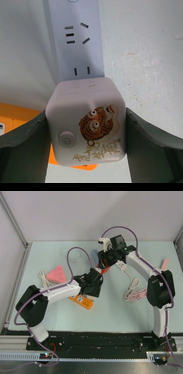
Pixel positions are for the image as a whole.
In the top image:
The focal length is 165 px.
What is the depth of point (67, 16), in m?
0.146
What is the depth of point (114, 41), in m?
0.180
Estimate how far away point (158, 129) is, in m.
0.094
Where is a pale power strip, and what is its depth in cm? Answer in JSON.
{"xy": [75, 38], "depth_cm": 15.2}
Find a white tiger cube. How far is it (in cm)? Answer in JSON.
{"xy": [86, 131], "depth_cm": 11.7}
